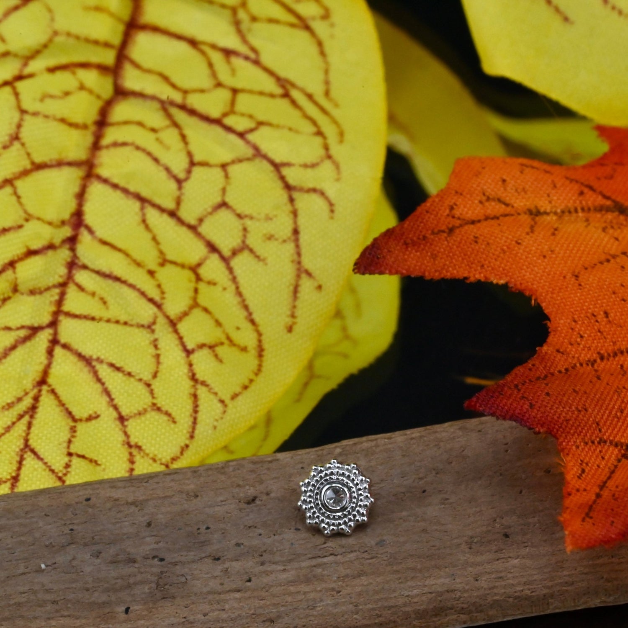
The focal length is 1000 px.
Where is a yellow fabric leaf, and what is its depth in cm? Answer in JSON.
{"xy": [331, 353], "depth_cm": 11.7}
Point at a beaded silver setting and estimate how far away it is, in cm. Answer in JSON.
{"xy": [335, 498], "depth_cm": 10.5}
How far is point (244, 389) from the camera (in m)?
0.110
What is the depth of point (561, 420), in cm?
10.0
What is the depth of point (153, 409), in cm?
10.8
